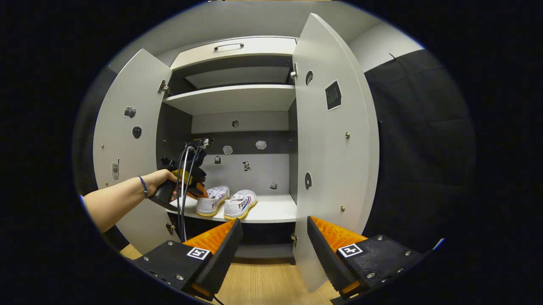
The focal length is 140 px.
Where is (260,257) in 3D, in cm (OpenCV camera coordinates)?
(-3.8, 38.5, 32.6)

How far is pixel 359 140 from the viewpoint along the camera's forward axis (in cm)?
10.7

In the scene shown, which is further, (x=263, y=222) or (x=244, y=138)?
(x=244, y=138)

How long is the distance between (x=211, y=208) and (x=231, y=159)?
0.30 meters

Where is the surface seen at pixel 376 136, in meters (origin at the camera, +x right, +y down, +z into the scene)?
(0.091, -0.020, 0.092)

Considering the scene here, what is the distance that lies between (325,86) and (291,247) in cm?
53.7

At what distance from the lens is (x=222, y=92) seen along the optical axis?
1.192 ft

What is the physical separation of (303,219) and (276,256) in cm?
24.1

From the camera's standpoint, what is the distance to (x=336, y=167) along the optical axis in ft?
0.50

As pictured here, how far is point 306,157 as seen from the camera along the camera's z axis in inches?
10.34

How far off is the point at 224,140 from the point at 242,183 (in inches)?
9.18

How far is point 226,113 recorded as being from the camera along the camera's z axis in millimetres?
575

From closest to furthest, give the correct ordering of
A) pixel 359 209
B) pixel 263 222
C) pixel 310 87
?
pixel 359 209 → pixel 310 87 → pixel 263 222

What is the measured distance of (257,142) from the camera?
1.927 ft

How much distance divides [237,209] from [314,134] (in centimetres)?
27.7

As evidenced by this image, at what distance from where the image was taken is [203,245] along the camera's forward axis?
0.253ft

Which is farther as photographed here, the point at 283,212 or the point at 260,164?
the point at 260,164

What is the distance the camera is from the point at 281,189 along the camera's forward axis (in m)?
0.60

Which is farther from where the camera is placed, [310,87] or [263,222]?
[263,222]

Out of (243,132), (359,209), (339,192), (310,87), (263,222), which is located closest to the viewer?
(359,209)

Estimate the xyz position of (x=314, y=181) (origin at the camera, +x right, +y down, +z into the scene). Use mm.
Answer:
(73, 48, 217)

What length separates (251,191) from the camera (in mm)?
497

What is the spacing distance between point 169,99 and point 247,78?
1.133ft
